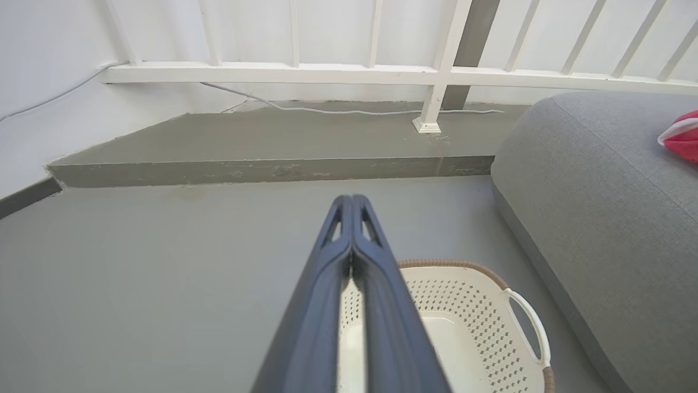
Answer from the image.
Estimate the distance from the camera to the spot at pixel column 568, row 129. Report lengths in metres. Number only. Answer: 0.505
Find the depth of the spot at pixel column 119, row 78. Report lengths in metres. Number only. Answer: 0.650
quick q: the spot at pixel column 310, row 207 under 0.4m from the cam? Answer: No.
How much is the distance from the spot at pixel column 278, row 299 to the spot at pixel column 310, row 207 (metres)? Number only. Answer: 0.246
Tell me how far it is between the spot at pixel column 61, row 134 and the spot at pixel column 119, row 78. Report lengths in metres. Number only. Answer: 0.188
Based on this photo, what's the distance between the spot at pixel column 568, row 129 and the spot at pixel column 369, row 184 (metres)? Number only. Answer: 0.452
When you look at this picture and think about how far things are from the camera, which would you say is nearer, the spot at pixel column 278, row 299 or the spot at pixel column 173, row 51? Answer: spot at pixel column 278, row 299
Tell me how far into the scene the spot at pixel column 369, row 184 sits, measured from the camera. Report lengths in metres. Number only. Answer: 0.802
